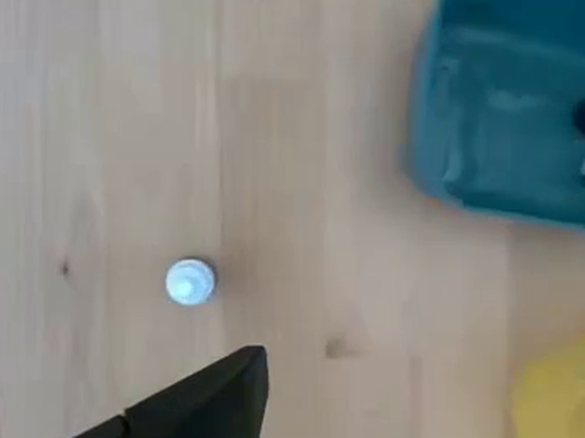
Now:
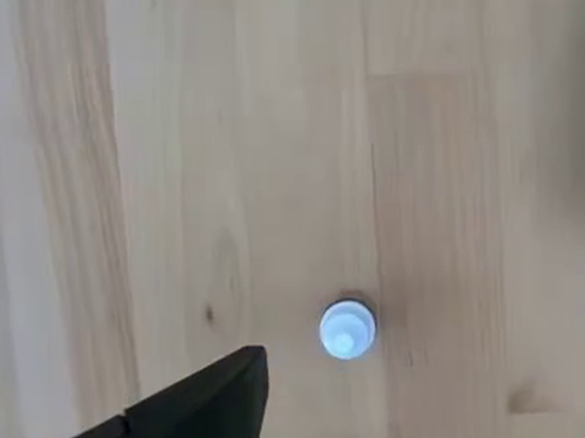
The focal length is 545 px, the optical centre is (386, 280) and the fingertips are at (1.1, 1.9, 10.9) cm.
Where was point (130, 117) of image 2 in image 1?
out of view
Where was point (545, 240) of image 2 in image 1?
[359, 221]
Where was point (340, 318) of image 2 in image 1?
[184, 273]
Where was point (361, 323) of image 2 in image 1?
[202, 277]
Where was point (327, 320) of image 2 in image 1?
[172, 274]
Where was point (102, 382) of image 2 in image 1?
out of view
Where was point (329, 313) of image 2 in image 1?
[174, 269]
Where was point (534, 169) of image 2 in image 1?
[352, 163]
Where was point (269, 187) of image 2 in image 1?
[126, 162]
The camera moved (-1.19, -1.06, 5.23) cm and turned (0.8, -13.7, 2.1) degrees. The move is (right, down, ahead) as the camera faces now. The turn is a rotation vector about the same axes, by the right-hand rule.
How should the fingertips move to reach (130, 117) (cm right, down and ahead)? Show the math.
In image 1: out of view, so can't triangulate
Estimated depth ~ 20.0 cm
Right of the camera = (x - centre x) * depth / focal length = (130 - 386) * 20.0 / 545 = -9.4 cm
Down from the camera = (y - centre y) * depth / focal length = (117 - 280) * 20.0 / 545 = -6.0 cm
From the fingertips = (right, down, depth) - fingertips = (-9.4, -6.0, 20.0) - (1.1, 1.9, 10.9) = (-10.5, -7.9, 9.1) cm
Between the fingers? no
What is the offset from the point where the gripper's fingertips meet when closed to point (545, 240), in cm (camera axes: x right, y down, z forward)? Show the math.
In image 1: (359, 221)
Lens distortion: small
Corrected for the turn = (359, 221) rotated by (-0.8, 13.7, -2.1) degrees = (488, 226)
Parallax in x = 488 - 545 = -57 px
Pixels from centre = 488 - 386 = 102 px
Depth = (focal length * move right - pixels from centre * move ahead) / parallax = (545 * (-1.19) - 102 * 5.23) / (-57) = (-648.55 - 533.46) / (-57) = -1182.01 / (-57) = 20.7 cm
Right of the camera = (x - centre x) * depth / focal length = (545 - 386) * 20.7 / 545 = 6.0 cm
Down from the camera = (y - centre y) * depth / focal length = (240 - 280) * 20.7 / 545 = -1.5 cm
From the fingertips = (right, down, depth) - fingertips = (6.0, -1.5, 20.7) - (1.1, 1.9, 10.9) = (4.9, -3.4, 9.8) cm
Between the fingers? no
